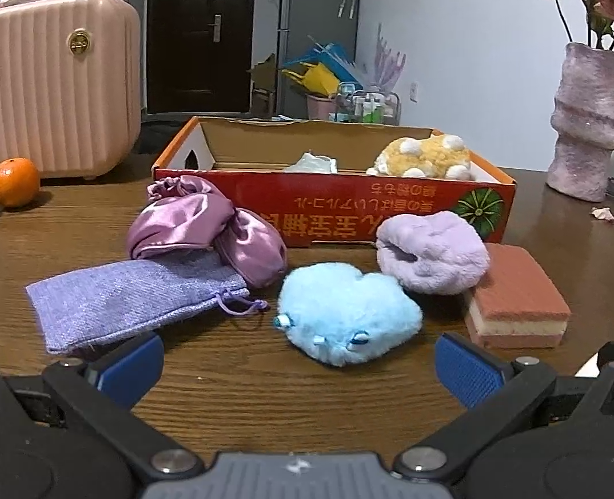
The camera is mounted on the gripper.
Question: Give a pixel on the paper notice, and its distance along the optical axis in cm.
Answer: Not in view

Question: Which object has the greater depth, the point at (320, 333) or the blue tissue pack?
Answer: Not in the image

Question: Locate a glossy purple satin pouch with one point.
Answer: (200, 227)

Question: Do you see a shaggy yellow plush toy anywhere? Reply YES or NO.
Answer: YES

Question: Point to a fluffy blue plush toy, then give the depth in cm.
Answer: (349, 313), 24 cm

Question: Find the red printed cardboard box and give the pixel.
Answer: (394, 201)

